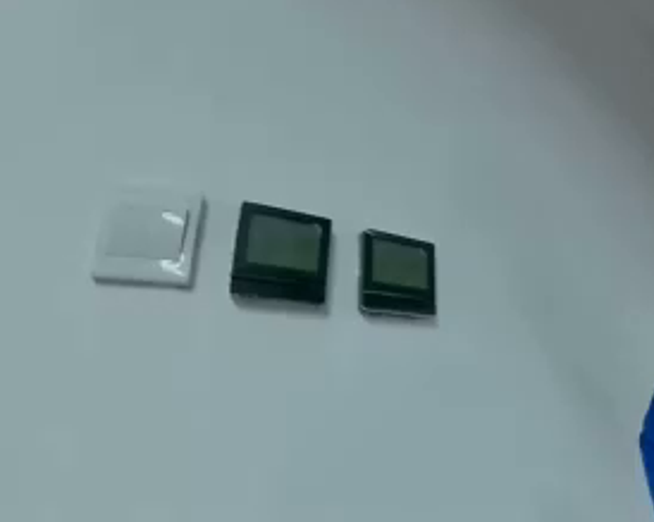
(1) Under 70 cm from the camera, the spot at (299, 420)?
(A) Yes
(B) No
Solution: (A)
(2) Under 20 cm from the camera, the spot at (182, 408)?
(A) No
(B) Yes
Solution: (A)
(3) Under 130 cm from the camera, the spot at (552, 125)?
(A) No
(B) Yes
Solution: (B)
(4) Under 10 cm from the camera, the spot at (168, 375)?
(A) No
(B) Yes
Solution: (A)
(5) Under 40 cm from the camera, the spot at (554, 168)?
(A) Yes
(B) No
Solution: (B)
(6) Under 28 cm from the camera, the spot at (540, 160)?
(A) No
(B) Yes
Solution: (A)
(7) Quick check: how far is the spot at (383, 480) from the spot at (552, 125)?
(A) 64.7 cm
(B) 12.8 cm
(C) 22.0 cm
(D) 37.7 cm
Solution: (A)
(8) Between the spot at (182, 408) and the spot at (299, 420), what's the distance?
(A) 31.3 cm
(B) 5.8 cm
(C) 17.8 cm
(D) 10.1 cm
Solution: (D)
